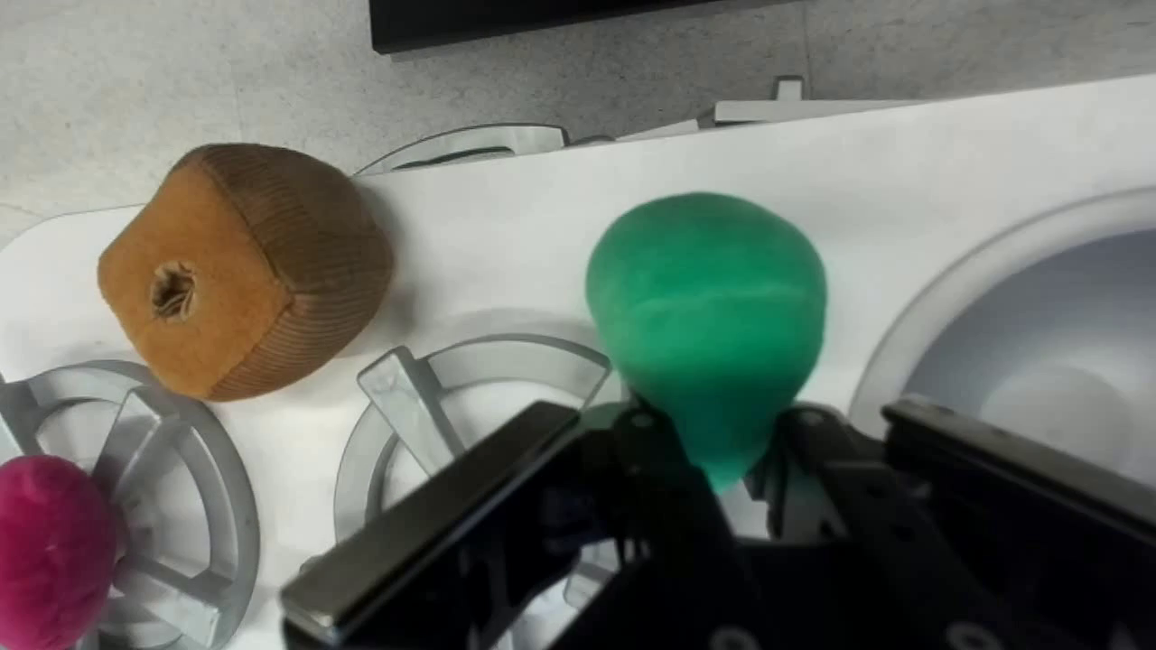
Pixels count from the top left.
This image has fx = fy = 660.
Input: If you extend the line from the plushy at (709, 308) through the brown toy at (244, 262) beyond the brown toy at (244, 262), does it keep heading left or right horizontally?
A) right B) left
Output: B) left
Input: A tight bounding box around the brown toy at (244, 262) must grow to also include the plushy at (709, 308). Which side edge has to be pushed outward, the right or left one?
A) right B) left
Output: A) right
